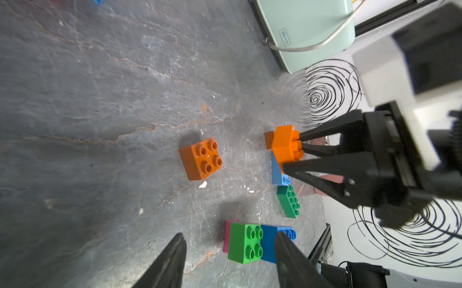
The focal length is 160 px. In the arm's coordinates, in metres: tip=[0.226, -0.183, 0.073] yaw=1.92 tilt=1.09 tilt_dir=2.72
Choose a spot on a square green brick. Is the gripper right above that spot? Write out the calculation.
Square green brick: pixel (246, 234)
Spot straight below the gripper: (165, 222)
Offset right in the picture ≈ 0.063 m
Offset up in the picture ≈ -0.015 m
Picture right, in the arm's axes = (cos(yaw), sin(yaw)) = (cos(1.92), sin(1.92)) = (-0.342, 0.940)
Picture up, in the arm's axes = (-sin(yaw), cos(yaw)) = (-0.940, -0.342)
Move = offset right · picture right + offset up · picture up = 0.063 · (-0.342, 0.940) + (-0.015) · (-0.940, -0.342) = (-0.007, 0.064) m
Target = tip + move = (0.226, -0.183) + (-0.007, 0.064) = (0.219, -0.119) m
Length of the move = √((-0.007)² + 0.064²) = 0.064 m
Lined up (within 0.02 m)? 0.064 ≥ 0.02, so no
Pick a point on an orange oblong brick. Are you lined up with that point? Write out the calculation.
Orange oblong brick: pixel (202, 161)
Spot straight below the gripper: (165, 222)
Offset right in the picture ≈ 0.023 m
Offset up in the picture ≈ 0.049 m
Picture right, in the arm's axes = (cos(yaw), sin(yaw)) = (cos(1.92), sin(1.92)) = (-0.342, 0.940)
Picture up, in the arm's axes = (-sin(yaw), cos(yaw)) = (-0.940, -0.342)
Move = offset right · picture right + offset up · picture up = 0.023 · (-0.342, 0.940) + 0.049 · (-0.940, -0.342) = (-0.054, 0.005) m
Target = tip + move = (0.226, -0.183) + (-0.054, 0.005) = (0.172, -0.178) m
Length of the move = √((-0.054)² + 0.005²) = 0.054 m
Lined up (within 0.02 m)? 0.054 ≥ 0.02, so no
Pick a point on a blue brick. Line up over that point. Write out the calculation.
Blue brick: pixel (270, 229)
Spot straight below the gripper: (165, 222)
Offset right in the picture ≈ 0.093 m
Offset up in the picture ≈ -0.016 m
Picture right, in the arm's axes = (cos(yaw), sin(yaw)) = (cos(1.92), sin(1.92)) = (-0.342, 0.940)
Picture up, in the arm's axes = (-sin(yaw), cos(yaw)) = (-0.940, -0.342)
Move = offset right · picture right + offset up · picture up = 0.093 · (-0.342, 0.940) + (-0.016) · (-0.940, -0.342) = (-0.017, 0.093) m
Target = tip + move = (0.226, -0.183) + (-0.017, 0.093) = (0.209, -0.090) m
Length of the move = √((-0.017)² + 0.093²) = 0.095 m
Lined up before the move (within 0.02 m)? 0.095 ≥ 0.02, so no
